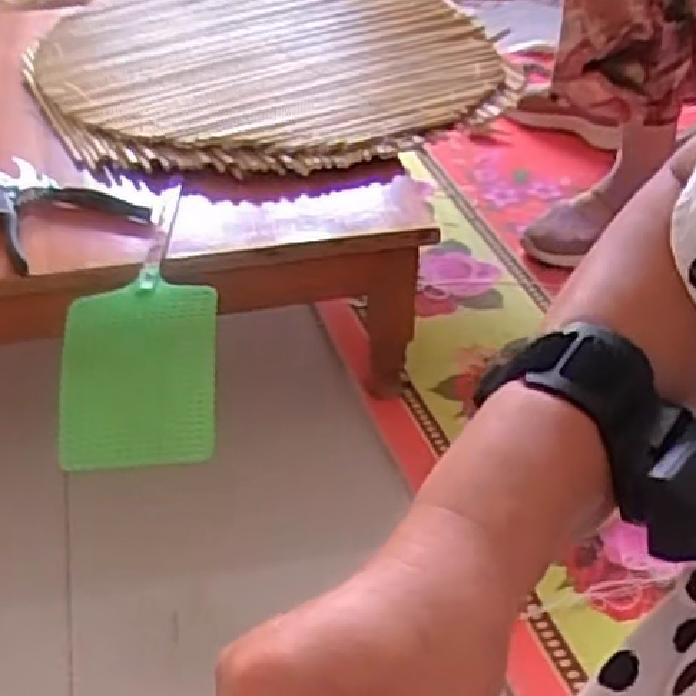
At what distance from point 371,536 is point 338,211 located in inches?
17.65

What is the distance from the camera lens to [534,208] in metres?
1.344

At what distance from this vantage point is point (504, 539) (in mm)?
294

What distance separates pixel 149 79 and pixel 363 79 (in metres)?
0.246

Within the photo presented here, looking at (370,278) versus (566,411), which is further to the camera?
(370,278)

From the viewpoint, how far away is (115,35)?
116.0 cm

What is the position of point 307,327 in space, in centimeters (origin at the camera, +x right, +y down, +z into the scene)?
(-4.6, -2.3, 106.8)

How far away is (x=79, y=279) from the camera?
2.793ft

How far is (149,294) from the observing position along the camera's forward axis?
0.812 m

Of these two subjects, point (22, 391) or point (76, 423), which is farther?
point (22, 391)

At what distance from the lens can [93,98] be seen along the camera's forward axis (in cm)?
103.7

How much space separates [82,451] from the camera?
2.530 ft

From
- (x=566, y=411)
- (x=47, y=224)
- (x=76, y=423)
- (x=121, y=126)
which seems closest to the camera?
(x=566, y=411)

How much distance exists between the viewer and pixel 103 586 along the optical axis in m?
1.032

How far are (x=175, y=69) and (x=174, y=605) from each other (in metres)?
0.608

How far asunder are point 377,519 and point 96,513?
1.105 ft

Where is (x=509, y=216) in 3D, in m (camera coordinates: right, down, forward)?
(0.221, -0.180, 1.338)

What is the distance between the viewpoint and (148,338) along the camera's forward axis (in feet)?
2.580

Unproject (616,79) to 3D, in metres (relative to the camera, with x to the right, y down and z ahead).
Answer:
(0.306, -0.306, 1.120)

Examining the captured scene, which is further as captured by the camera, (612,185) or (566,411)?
(612,185)

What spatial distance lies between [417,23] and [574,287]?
959 mm

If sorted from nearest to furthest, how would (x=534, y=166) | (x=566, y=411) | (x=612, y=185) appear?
1. (x=566, y=411)
2. (x=612, y=185)
3. (x=534, y=166)

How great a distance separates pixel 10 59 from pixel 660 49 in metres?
0.775
